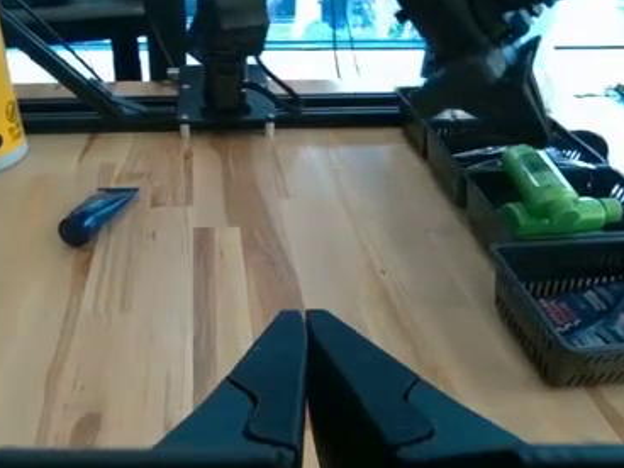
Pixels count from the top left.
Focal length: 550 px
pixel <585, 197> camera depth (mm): 520
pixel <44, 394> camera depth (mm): 346
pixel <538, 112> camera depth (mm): 410
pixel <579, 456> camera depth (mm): 37
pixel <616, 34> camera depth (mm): 3799
